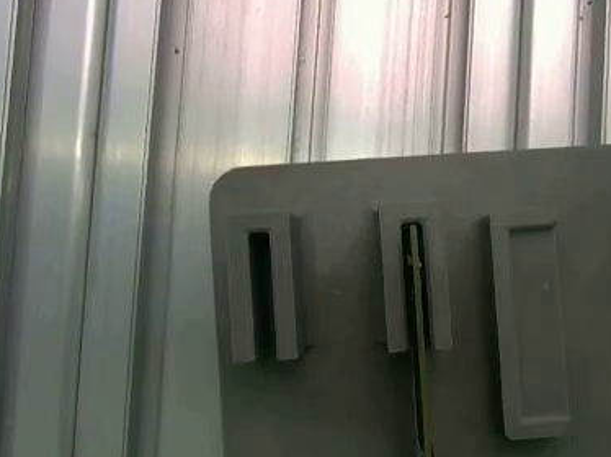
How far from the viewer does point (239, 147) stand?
18.6 centimetres

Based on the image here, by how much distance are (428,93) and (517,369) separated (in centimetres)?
8.0

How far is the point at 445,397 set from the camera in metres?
0.170

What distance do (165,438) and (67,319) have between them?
4.3 centimetres

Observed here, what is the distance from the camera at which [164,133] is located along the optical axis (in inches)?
7.45

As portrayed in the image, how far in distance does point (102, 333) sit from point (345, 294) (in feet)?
0.228

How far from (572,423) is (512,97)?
93 mm

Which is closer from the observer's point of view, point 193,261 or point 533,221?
point 533,221

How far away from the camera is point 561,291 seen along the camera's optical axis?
0.167 m

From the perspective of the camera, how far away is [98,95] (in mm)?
193

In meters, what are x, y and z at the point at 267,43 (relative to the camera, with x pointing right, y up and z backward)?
(-0.011, 0.053, -0.187)

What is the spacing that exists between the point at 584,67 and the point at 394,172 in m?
0.066

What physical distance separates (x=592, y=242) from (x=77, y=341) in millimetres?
145

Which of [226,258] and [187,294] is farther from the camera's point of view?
[187,294]

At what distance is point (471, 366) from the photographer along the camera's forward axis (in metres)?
0.170

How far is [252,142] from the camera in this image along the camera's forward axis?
0.186m

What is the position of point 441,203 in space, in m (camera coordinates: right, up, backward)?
(0.037, 0.007, -0.172)

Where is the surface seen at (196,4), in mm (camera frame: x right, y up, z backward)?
(-31, 64, -190)

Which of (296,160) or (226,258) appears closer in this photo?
(226,258)

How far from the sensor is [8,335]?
0.621ft

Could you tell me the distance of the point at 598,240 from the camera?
6.62 inches
